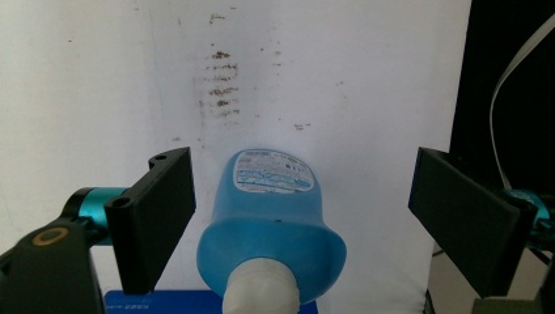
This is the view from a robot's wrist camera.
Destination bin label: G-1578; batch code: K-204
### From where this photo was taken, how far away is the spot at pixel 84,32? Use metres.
0.263

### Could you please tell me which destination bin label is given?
G-1578

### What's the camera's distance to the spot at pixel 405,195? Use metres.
0.318

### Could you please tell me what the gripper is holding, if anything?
The gripper does not appear to be holding anything, as its jaws are open with clear space between them and the item in the middle.

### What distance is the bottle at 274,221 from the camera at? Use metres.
0.148

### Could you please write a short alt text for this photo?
A robot gripper's open jaws are positioned on either side of a plastic bottle on a scuffed white surface.

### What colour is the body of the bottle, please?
The body of the bottle is light blue.

